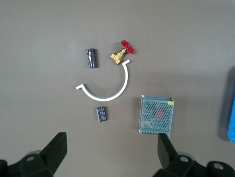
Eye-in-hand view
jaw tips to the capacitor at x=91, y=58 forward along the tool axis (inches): 13.6
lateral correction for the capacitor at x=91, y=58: left
